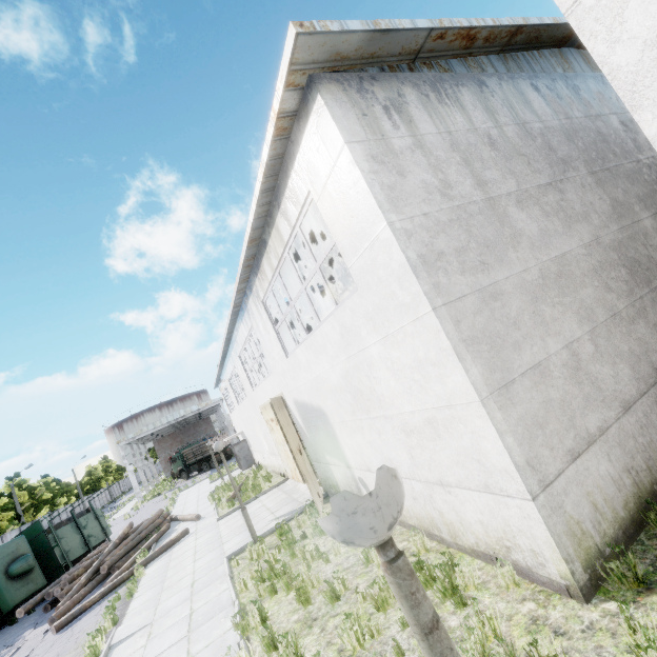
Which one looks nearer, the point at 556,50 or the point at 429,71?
the point at 429,71

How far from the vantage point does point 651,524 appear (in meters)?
4.59

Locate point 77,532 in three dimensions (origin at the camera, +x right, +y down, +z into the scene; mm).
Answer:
(-15689, 12720, 21236)

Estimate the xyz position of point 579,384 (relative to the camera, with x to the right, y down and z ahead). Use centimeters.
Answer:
(379, 85, 506)

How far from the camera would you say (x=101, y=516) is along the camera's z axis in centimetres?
2319

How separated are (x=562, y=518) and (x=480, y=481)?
1.00 m

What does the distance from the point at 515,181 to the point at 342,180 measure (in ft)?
10.8

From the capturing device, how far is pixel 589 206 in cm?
668

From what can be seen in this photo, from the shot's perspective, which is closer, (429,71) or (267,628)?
(267,628)

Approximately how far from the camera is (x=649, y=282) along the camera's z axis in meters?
6.59

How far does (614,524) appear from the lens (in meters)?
4.47

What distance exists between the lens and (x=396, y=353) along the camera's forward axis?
5.59 m

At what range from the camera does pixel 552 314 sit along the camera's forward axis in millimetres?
5330

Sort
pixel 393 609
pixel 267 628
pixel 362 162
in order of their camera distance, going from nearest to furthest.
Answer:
pixel 362 162 < pixel 393 609 < pixel 267 628

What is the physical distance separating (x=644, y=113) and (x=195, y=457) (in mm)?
49031

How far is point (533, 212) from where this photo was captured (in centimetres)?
599

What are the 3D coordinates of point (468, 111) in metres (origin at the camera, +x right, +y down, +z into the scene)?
(2.60, -4.06, 6.26)

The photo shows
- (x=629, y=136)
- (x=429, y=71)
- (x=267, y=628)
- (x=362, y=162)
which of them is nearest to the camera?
(x=362, y=162)

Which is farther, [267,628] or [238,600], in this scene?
[238,600]

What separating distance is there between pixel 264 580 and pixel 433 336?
745 centimetres

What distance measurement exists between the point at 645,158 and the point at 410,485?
978cm

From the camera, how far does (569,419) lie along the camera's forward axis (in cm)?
477

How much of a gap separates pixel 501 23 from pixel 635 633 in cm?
947
